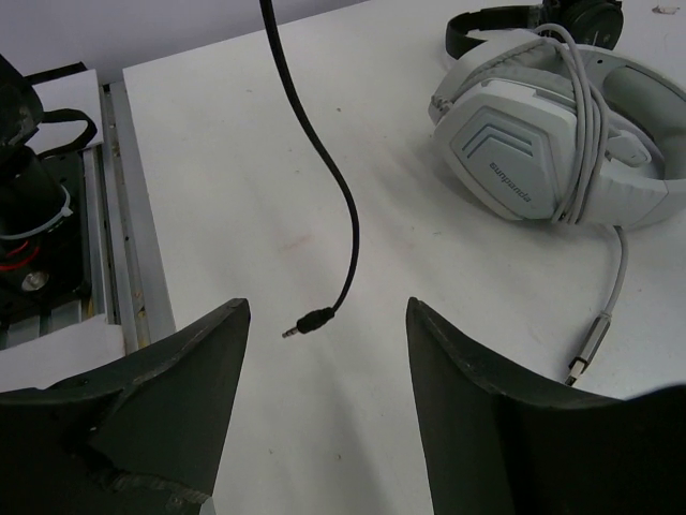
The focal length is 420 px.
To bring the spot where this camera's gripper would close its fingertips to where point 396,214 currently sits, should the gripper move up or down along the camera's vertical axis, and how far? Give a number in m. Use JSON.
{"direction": "up", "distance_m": 0.057}

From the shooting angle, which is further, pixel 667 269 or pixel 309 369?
pixel 667 269

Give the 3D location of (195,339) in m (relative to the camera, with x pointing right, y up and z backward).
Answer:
(-0.036, -0.019, -0.103)

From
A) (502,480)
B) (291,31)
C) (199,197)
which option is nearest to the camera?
(502,480)

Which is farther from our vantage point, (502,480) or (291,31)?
(291,31)

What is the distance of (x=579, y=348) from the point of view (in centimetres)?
25.4

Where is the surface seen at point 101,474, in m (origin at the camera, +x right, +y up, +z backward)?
(-0.036, -0.032, -0.062)

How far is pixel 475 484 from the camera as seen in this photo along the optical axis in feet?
0.25

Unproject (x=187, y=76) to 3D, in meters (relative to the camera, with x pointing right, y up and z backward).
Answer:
(-0.197, 0.236, -0.525)

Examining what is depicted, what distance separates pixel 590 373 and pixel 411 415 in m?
0.11

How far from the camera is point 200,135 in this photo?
1.434ft

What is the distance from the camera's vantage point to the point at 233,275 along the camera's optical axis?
315mm

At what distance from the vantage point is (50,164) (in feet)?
1.37

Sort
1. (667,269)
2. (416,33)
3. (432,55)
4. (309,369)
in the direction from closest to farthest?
(309,369), (667,269), (432,55), (416,33)

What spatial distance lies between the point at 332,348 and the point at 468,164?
0.16 meters

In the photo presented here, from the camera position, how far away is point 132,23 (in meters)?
0.55

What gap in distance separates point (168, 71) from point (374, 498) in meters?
0.55

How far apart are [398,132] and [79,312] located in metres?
0.32

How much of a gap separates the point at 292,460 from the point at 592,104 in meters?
0.27

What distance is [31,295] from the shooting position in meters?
0.31

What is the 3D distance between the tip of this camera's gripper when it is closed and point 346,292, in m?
0.15

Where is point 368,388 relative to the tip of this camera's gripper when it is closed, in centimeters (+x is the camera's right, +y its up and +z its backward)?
(2.1, -5.8, -10.2)

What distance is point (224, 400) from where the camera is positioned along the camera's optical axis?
4.83 inches

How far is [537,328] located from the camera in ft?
0.87

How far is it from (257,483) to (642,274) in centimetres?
27.9

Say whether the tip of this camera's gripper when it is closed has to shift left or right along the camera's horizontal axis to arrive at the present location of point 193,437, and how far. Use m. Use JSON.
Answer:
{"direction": "left", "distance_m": 0.029}
